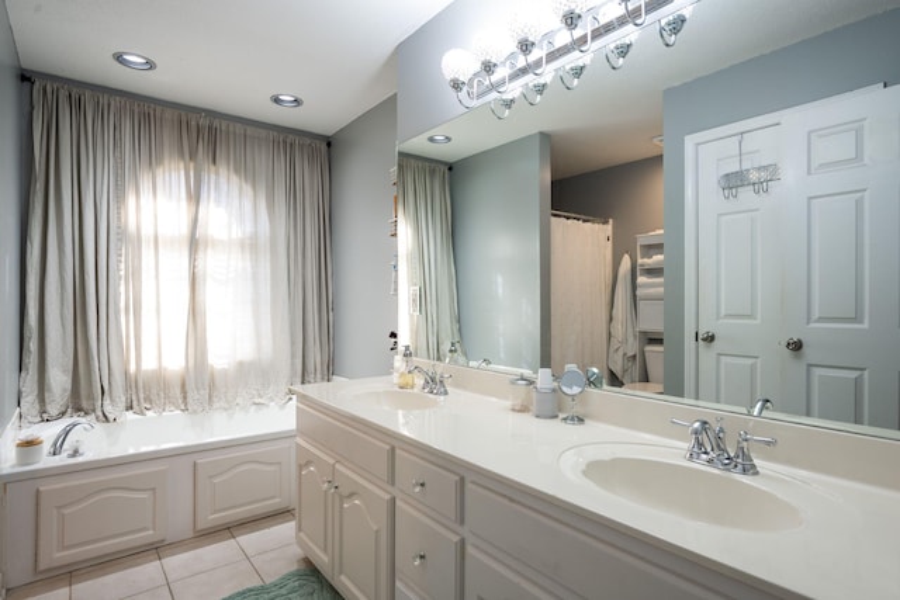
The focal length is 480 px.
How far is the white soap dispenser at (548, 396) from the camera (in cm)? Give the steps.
Edge pixels: (546, 368), (546, 419)
True size ≈ 17.1 cm
Size in the image = 419 − 368 = 51 px
Depth = focal length × true size / size in the image = 480 × 17.1 / 51 = 160.9 cm
